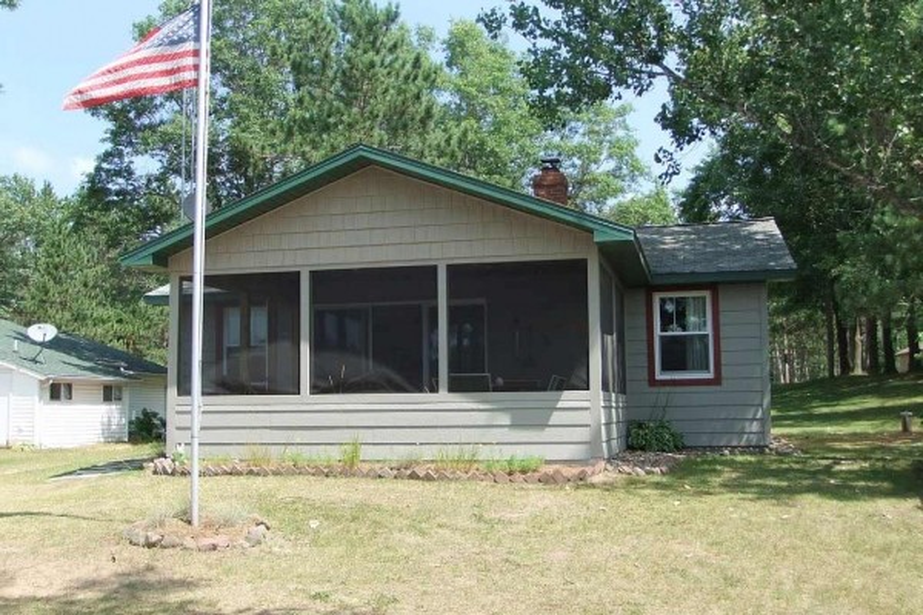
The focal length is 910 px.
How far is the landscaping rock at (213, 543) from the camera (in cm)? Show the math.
Edges: (196, 545), (230, 541)
Physical size ≈ 28.1 cm
Size in pixels = sqrt((230 - 196)^2 + (545 - 541)^2) = 34 px
Depth = focal length * physical size / size in pixels = 910 * 28.1 / 34 = 752.1 cm
